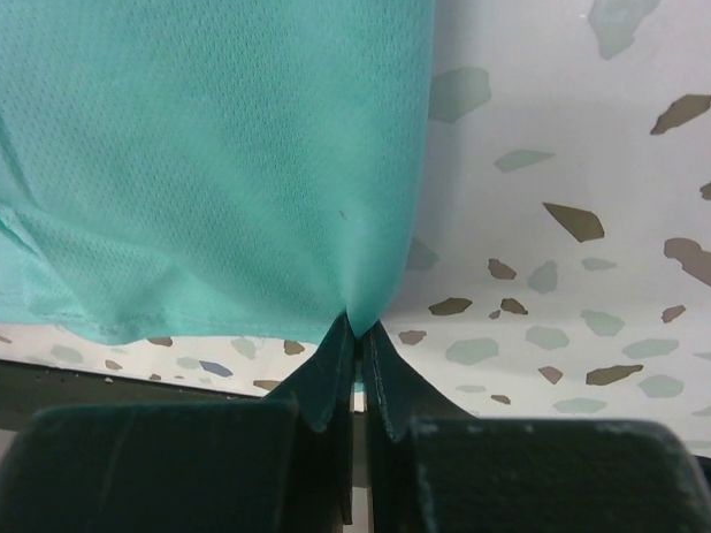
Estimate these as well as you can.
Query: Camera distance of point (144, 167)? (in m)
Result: Depth: 0.106 m.
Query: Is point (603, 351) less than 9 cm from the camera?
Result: no
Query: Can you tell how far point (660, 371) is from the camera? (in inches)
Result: 6.0 in, roughly.
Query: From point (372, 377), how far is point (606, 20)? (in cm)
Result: Around 7.7 cm, point to point.
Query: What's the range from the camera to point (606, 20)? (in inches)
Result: Somewhere near 2.9 in.
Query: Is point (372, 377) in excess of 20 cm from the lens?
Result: no
